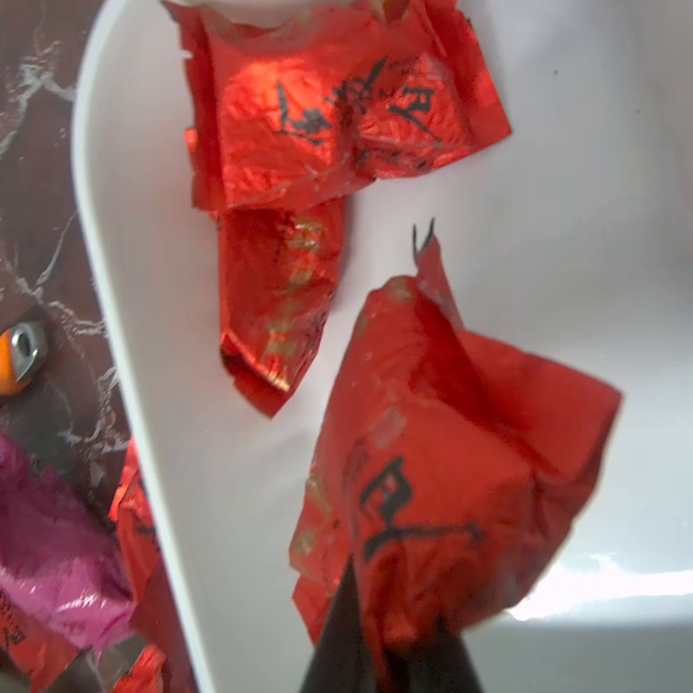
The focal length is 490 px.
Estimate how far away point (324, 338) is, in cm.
18.0
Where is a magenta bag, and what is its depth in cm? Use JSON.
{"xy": [54, 557], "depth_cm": 22.1}
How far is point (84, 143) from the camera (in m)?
0.138
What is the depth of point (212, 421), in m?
0.153
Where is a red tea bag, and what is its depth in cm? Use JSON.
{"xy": [357, 94], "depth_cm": 12.9}
